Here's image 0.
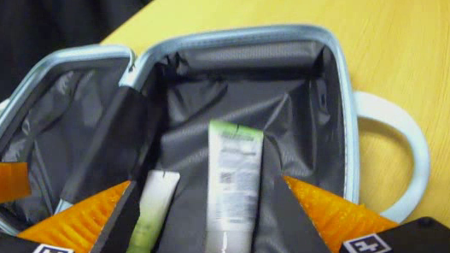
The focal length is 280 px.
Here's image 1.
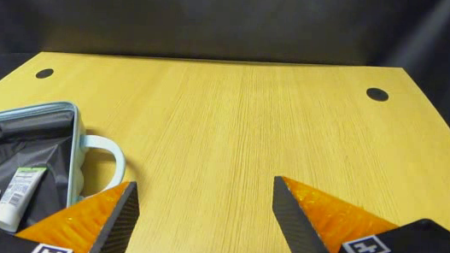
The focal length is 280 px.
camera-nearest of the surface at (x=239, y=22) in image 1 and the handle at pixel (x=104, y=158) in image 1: the handle at pixel (x=104, y=158) in image 1
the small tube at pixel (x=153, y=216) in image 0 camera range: 25.7 cm
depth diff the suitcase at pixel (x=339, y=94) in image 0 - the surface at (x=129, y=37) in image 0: -26.2 cm
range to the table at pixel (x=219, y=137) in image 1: 48.1 cm
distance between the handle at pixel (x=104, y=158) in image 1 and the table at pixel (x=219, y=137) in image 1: 20.1 cm
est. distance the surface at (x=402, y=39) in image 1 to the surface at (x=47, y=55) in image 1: 106.7 cm
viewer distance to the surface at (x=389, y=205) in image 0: 22.2 cm
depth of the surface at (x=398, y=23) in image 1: 56.9 cm
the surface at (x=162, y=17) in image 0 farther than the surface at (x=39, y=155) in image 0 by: 18.3 cm
